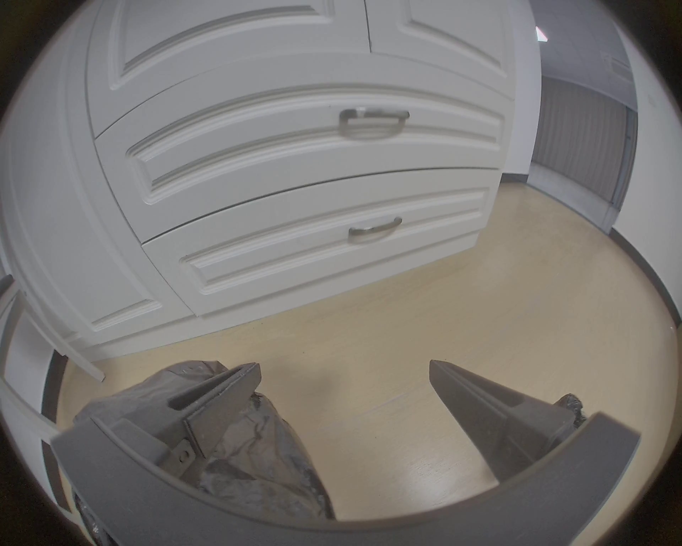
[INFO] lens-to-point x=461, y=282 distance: 43.1 centimetres
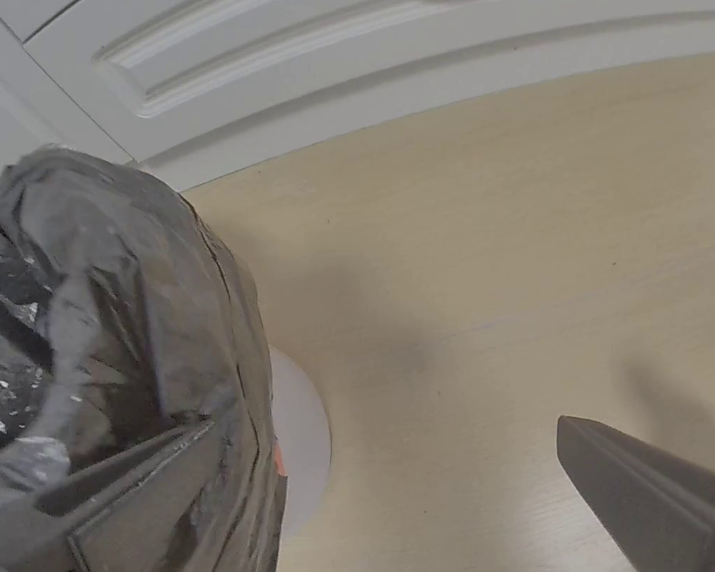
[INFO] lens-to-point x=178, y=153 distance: 38.3 centimetres
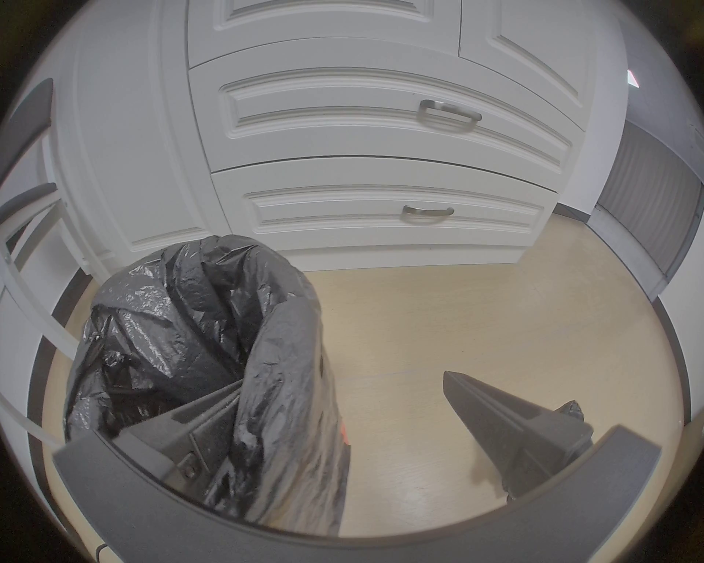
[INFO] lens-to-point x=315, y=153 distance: 26.1 centimetres
